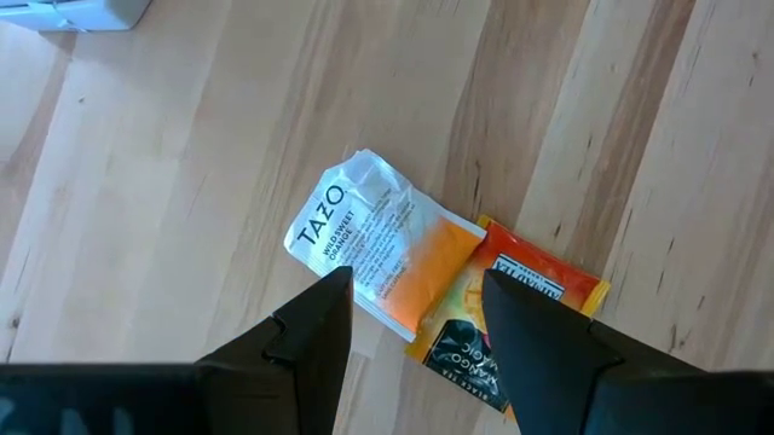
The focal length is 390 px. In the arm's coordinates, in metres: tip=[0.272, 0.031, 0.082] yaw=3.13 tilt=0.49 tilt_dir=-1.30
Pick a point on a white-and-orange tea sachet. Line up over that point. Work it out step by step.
White-and-orange tea sachet: at (385, 256)
Spot straight below the gripper: (435, 280)
Offset right in the image ~ -0.023 m
Offset up in the image ~ 0.011 m
Image right, in the arm's axes = (cos(yaw), sin(yaw)) = (cos(3.13), sin(3.13)) = (-1.000, 0.012)
Image up, in the arm's axes = (-sin(yaw), cos(yaw)) = (-0.012, -1.000)
Move = offset right * image right + offset up * image up = -0.023 * (-1.000, 0.012) + 0.011 * (-0.012, -1.000) = (0.023, -0.011) m
New position = tip + move = (0.272, 0.031) + (0.023, -0.011) = (0.295, 0.020) m
Distance to move = sqrt(0.023**2 + (-0.011)**2) = 0.025 m
Lined up before the move (within 0.02 m)? 0.025 >= 0.02, so no
